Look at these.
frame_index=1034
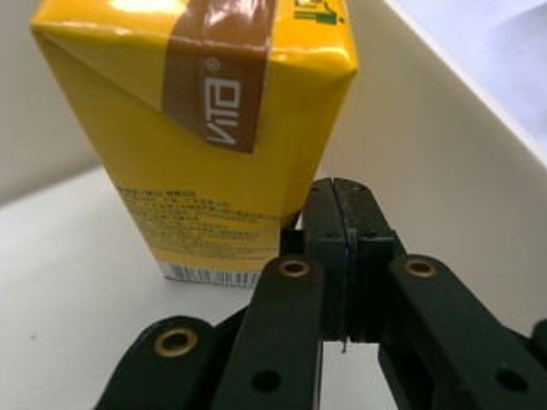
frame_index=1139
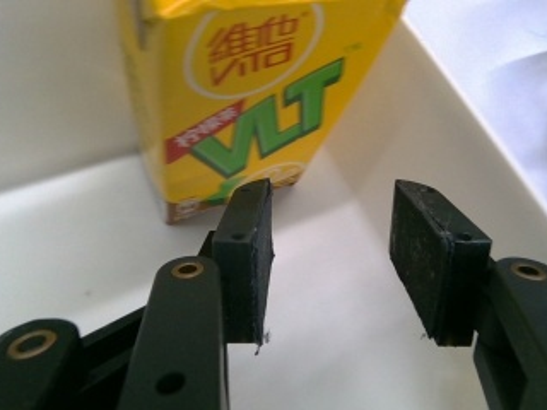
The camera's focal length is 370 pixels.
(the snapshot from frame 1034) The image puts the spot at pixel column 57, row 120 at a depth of thirteen centimetres.
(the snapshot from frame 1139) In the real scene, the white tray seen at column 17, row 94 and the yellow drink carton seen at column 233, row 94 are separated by eight centimetres, point to point.
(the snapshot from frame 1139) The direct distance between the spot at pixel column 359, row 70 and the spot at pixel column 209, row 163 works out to six centimetres.
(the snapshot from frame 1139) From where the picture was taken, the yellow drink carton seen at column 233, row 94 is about ten centimetres away.
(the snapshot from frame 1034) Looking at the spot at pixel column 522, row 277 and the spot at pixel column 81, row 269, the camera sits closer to the spot at pixel column 522, row 277.
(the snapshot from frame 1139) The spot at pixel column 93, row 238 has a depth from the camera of fifteen centimetres.
